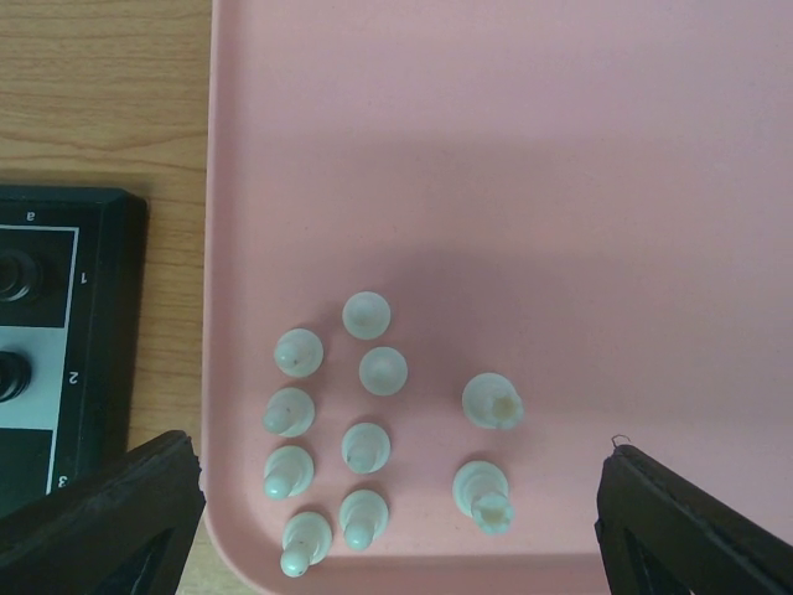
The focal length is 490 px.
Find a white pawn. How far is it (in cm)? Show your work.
Position in the image: (299, 353)
Edges: (282, 336), (315, 369)
Apparent span = sqrt((315 - 282)**2 + (369 - 336)**2) = 47 px
True span ~ 1.5 cm
Depth = focal length * true span / apparent span = 490 * 1.5 / 47 = 15.6 cm
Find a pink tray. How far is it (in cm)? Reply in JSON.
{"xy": [554, 179], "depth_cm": 16.9}
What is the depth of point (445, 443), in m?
0.16
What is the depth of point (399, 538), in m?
0.16
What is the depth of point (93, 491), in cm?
6.4
